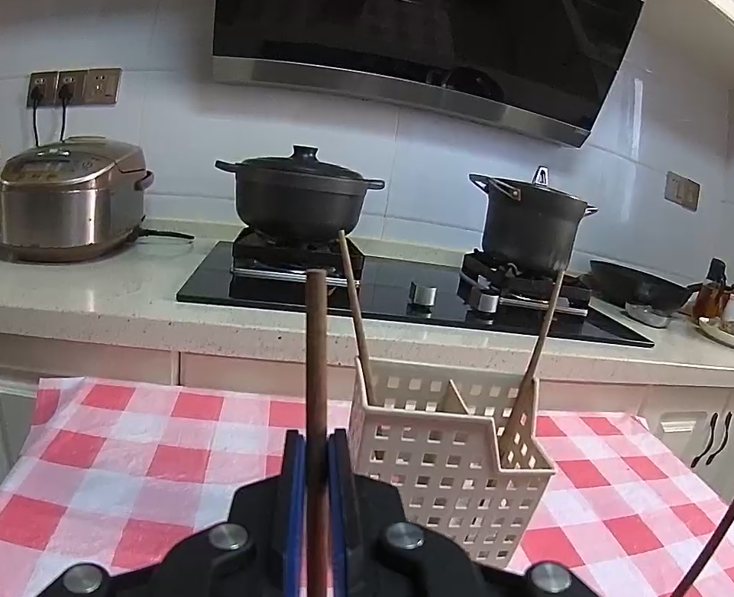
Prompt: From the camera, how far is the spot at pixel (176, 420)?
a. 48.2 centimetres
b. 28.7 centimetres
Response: a

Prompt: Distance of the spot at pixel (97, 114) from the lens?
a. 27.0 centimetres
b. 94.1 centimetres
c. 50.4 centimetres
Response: b

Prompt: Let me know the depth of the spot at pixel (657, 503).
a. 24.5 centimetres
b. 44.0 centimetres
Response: b

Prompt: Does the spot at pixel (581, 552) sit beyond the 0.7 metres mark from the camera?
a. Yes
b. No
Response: b

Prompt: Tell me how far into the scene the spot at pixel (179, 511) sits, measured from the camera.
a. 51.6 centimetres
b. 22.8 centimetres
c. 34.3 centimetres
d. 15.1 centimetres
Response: c

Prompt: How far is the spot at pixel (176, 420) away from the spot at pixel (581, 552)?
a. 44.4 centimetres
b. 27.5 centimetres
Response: a

